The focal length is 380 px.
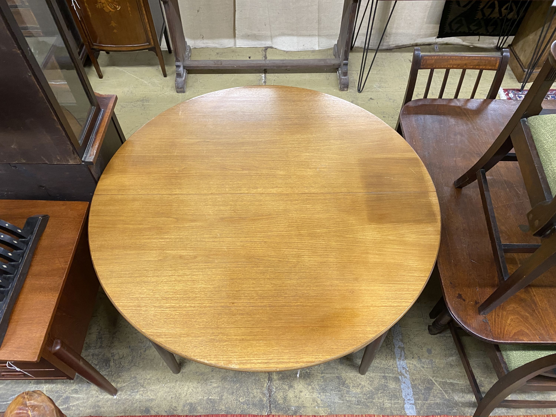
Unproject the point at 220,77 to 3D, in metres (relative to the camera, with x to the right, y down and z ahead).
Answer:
(-0.48, -1.09, 3.13)

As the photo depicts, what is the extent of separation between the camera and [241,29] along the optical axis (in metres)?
3.32

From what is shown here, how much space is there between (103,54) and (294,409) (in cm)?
321

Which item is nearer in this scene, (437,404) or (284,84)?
(437,404)

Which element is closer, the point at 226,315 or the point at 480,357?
the point at 226,315

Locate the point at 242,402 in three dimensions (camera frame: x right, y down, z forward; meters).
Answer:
(-0.16, 0.85, 1.65)

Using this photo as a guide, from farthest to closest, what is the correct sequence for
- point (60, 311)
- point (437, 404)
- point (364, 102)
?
point (364, 102) > point (437, 404) > point (60, 311)

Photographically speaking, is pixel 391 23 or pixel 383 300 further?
pixel 391 23

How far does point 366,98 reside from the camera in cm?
296

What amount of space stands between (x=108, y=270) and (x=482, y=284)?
52.3 inches

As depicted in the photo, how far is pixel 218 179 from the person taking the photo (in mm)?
1441

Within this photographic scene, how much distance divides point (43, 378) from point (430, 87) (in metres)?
3.08

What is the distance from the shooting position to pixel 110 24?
8.87ft

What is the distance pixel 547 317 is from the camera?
1329mm

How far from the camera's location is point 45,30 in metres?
1.22

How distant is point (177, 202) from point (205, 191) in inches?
4.4

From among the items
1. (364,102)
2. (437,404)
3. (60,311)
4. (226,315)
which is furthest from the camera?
(364,102)

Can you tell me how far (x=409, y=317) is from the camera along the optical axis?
74.3 inches

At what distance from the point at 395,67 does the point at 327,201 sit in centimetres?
236

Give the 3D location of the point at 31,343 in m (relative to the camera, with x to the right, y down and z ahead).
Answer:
(-0.78, 0.43, 1.19)

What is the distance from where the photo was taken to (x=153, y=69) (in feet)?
10.4

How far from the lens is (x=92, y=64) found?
127 inches

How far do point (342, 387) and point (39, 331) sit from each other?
1.23 meters
